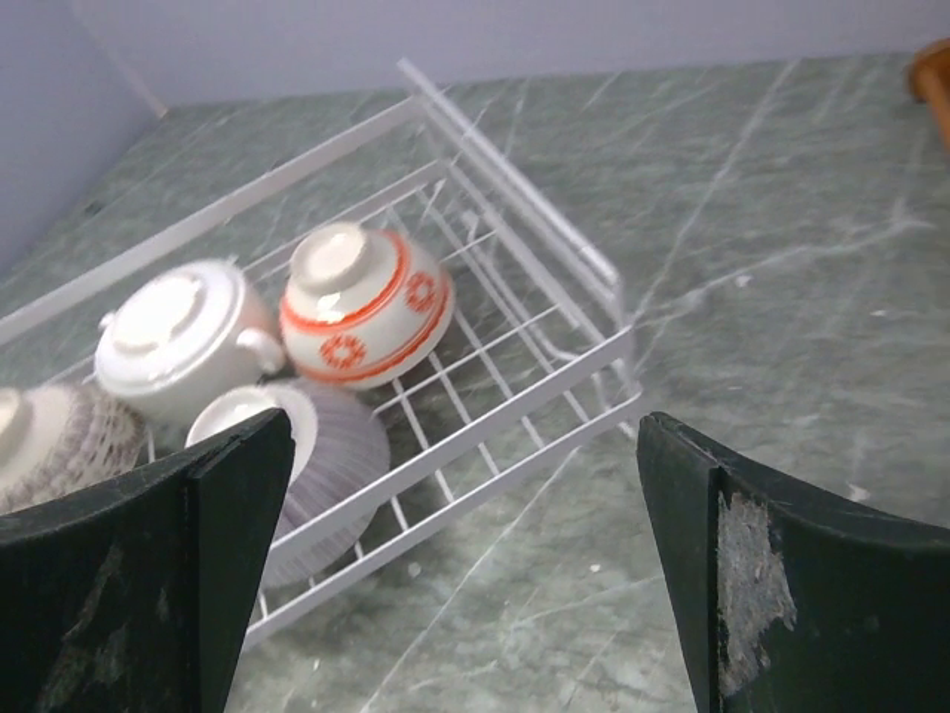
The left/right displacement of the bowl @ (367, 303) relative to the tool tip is 6.4 cm left.
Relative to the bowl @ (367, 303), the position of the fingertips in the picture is lower.
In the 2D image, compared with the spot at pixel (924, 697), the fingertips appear higher.
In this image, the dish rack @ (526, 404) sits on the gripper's right.
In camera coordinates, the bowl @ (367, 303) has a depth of 32.6 cm.
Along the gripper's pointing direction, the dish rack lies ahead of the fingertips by 5.5 cm.
